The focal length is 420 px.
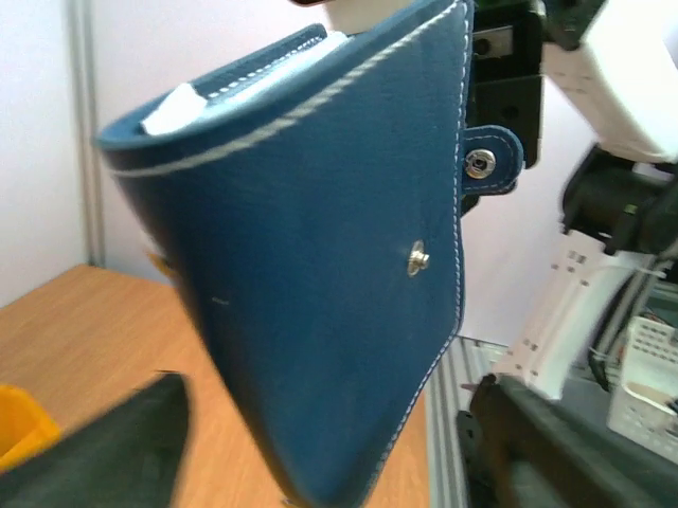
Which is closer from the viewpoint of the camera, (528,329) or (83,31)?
(528,329)

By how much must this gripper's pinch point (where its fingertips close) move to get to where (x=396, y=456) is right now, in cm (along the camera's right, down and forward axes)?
(7.9, 23.5, 44.3)

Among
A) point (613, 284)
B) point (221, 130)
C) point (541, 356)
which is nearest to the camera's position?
point (221, 130)

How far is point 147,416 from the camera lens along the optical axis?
83 millimetres

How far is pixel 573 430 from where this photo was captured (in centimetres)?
7.9

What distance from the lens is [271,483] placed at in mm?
477

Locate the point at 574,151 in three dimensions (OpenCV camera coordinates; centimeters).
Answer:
(38.0, -15.8, 65.4)

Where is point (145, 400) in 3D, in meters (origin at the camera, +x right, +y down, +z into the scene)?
(-0.039, 0.031, 0.085)

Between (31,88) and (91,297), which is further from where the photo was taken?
(91,297)

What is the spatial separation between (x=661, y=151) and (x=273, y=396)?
15.24 inches

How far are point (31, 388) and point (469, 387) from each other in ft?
2.094

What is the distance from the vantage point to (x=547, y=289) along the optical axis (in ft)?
1.415

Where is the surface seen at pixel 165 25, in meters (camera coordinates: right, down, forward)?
(-0.277, -0.367, 0.669)

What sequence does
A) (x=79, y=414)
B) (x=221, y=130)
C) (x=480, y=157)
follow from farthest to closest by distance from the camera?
(x=480, y=157) > (x=79, y=414) > (x=221, y=130)

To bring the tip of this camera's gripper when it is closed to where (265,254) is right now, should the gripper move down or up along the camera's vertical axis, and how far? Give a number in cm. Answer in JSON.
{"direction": "up", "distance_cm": 3.3}

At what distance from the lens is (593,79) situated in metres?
0.275

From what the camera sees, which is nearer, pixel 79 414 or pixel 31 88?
pixel 79 414

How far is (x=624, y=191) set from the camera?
0.369 metres

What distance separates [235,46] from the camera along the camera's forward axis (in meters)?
0.667

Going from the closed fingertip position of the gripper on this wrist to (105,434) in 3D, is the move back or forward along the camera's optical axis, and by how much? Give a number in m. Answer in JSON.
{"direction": "back", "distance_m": 0.019}

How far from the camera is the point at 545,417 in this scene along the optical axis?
0.087m

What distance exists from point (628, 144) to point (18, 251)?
2.761ft

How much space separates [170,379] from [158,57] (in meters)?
0.742

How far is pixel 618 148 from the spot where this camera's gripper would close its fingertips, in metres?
0.374

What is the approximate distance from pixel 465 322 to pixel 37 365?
70.8 centimetres

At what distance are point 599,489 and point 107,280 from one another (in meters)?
0.863

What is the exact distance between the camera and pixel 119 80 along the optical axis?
0.714m
